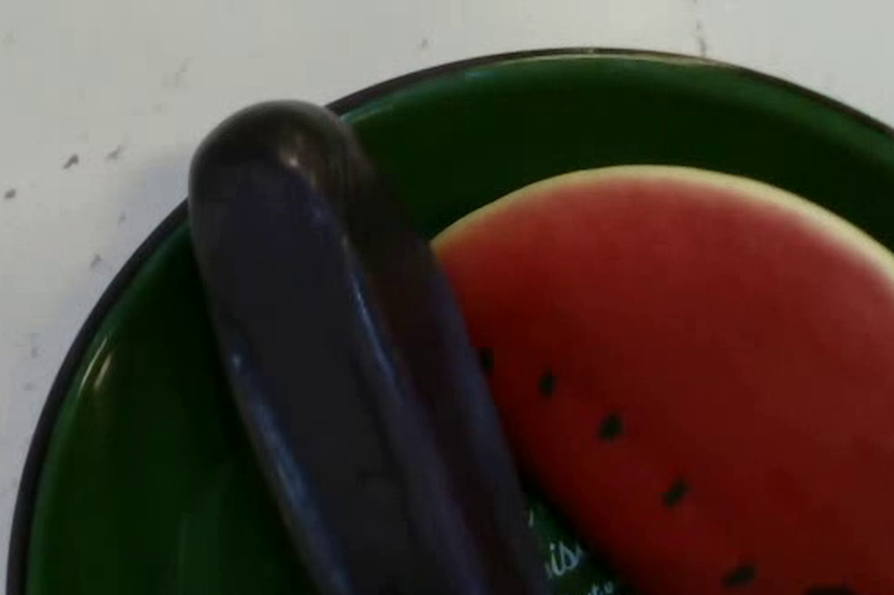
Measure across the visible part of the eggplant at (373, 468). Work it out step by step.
Real span ≈ 4.6 cm
Edges: (279, 505), (499, 421)
Span in pixels = √((499 − 279)² + (505 − 421)²) = 235 px
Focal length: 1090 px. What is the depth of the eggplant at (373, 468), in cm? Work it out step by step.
Distance = focal length × real span ÷ span in pixels = 1090 × 4.6 ÷ 235 = 21.3 cm
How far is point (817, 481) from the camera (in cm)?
20.1
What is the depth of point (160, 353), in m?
0.238
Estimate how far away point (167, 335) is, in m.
0.238
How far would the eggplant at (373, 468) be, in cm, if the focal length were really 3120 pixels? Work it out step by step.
Distance = focal length × real span ÷ span in pixels = 3120 × 4.6 ÷ 235 = 61.1 cm
